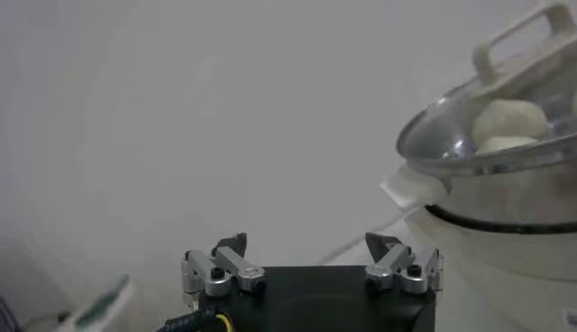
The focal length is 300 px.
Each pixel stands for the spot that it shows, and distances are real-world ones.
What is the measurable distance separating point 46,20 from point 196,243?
0.511 meters

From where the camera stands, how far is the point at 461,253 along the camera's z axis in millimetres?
330

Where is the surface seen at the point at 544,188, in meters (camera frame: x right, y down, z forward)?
(0.180, 0.014, 0.207)

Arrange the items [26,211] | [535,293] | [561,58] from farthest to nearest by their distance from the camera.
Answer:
[26,211], [561,58], [535,293]

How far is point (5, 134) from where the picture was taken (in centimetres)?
57.7

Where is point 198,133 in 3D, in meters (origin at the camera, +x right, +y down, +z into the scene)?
(-0.185, -0.071, 0.593)

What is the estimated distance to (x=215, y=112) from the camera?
1.926 ft

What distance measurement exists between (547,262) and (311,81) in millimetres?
456

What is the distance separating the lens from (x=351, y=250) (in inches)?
24.92

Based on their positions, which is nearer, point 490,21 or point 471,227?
point 471,227

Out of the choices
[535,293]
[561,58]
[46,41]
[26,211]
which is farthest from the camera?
[26,211]

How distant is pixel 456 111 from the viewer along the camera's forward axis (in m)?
0.423

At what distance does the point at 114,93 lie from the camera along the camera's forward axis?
573 mm

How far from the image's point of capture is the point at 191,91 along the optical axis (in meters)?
0.578

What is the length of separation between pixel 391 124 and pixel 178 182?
1.490ft

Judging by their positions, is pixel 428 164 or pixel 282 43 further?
pixel 282 43

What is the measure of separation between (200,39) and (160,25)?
0.079m

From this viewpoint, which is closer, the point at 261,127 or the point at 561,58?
the point at 561,58

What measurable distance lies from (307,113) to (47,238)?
1.988 ft

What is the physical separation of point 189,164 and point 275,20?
32.9 centimetres

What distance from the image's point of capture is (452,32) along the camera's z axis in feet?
1.871

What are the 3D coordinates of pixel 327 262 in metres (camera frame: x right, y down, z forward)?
(0.079, 0.204, 0.643)

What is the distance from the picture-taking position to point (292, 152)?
607mm
